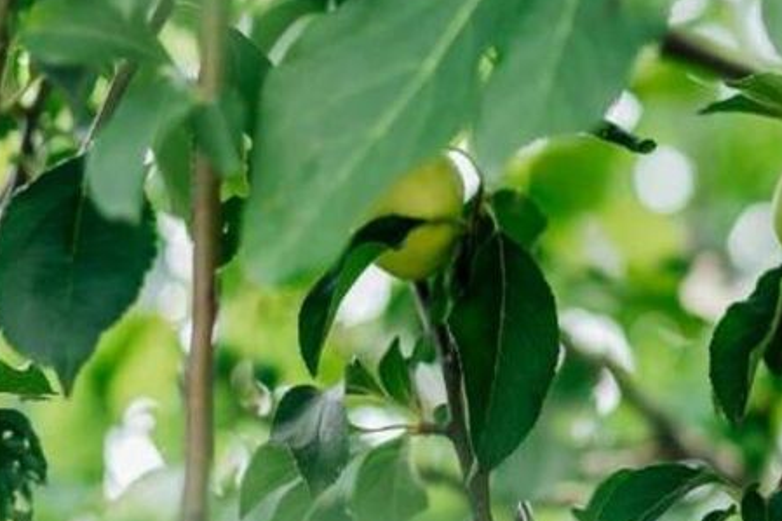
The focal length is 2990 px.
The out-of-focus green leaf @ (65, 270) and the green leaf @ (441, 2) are 19 cm apart.
